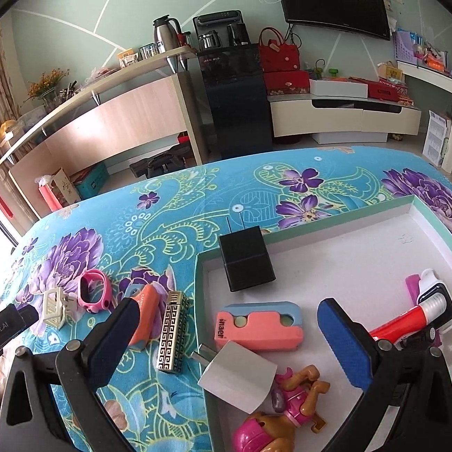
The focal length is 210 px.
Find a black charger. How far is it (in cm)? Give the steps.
Position in the image: (247, 257)
Edge pixels: (237, 231), (253, 286)
Apparent span = sqrt((253 - 237)^2 + (286 - 231)^2) = 57 px
Real span: about 5.0 cm
Depth = focal length * real span / apparent span = 210 * 5.0 / 57 = 18.4 cm
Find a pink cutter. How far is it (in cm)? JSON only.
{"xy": [257, 324], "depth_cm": 15.6}
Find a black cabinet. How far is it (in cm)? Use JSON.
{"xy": [234, 115], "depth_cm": 104.6}
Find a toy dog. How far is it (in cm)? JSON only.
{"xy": [280, 410], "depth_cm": 10.3}
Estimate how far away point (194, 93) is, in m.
1.10
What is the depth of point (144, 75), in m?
1.08
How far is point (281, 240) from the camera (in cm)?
21.4
